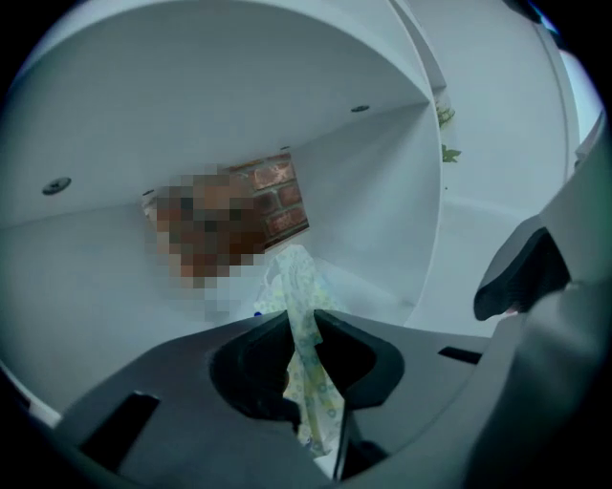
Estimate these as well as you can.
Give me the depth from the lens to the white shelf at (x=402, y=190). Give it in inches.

4.8

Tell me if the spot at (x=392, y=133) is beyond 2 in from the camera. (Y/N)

Y.

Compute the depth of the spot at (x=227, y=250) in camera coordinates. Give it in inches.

12.4

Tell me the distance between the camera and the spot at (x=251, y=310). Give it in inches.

9.2

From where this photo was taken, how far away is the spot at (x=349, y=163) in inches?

6.2

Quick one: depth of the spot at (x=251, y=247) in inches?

13.7

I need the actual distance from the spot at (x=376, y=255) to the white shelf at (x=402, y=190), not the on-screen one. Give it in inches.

3.8

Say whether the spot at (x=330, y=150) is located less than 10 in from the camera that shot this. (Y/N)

Y.

